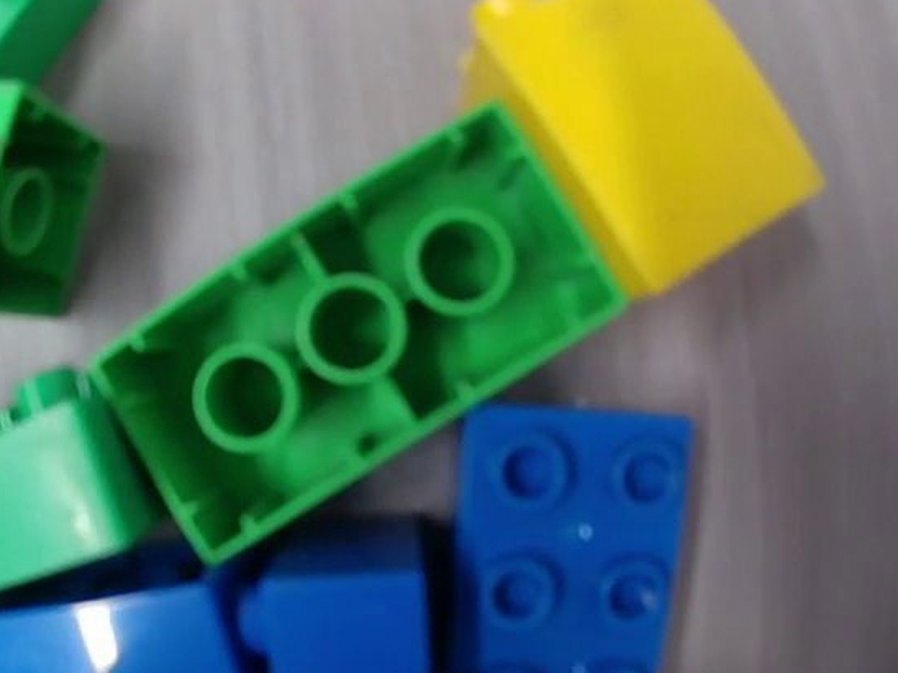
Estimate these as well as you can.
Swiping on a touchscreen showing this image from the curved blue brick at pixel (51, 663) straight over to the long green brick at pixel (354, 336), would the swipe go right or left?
Right.
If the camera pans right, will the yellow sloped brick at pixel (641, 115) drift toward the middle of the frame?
Yes.
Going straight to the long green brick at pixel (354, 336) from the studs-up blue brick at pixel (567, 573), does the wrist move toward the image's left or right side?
Left.
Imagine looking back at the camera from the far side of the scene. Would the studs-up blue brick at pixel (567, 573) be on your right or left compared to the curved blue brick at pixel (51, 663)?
Left.
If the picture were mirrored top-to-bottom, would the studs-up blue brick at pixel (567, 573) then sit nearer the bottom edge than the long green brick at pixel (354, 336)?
No.
